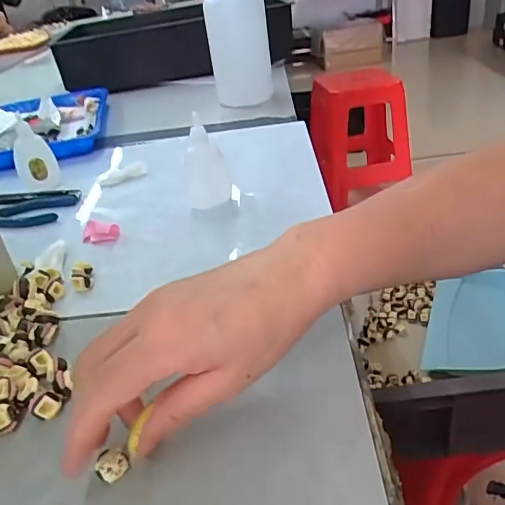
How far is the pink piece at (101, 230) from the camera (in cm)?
48.9
